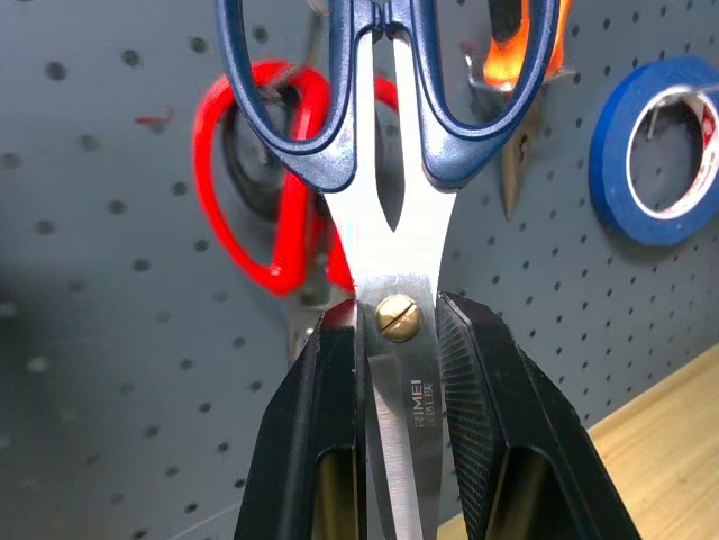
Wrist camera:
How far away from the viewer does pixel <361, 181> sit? 0.090 metres
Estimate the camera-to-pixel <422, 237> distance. 0.094 metres
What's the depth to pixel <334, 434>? 0.063 metres
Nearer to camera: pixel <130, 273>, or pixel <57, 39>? pixel <57, 39>
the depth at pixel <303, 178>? 0.092 metres
